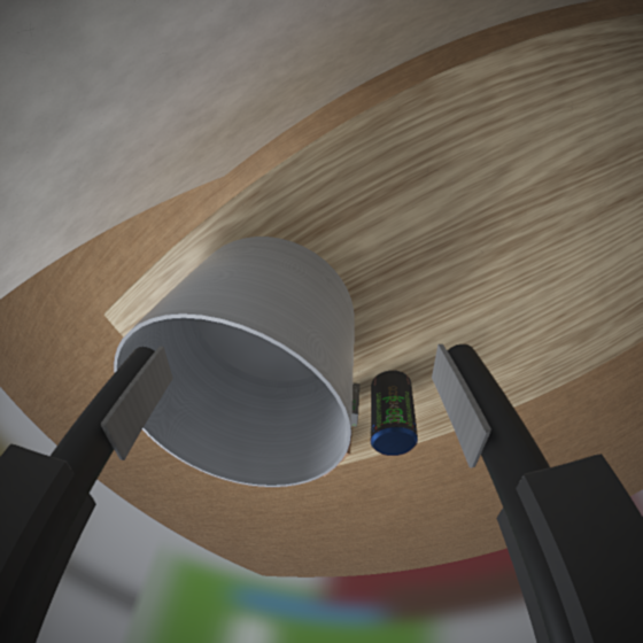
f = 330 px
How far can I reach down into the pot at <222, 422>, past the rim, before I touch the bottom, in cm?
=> about 19 cm
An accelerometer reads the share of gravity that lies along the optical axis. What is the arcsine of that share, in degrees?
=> about 56 deg
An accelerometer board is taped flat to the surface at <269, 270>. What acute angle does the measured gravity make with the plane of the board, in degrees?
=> about 1 deg
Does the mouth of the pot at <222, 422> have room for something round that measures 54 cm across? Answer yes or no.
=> no
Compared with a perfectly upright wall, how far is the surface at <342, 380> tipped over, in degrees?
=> about 1 deg
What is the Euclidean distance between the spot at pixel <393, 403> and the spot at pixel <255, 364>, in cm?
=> about 23 cm
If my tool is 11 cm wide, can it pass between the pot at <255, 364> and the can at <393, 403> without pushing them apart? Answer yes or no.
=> no
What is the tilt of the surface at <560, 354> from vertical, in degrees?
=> about 90 deg
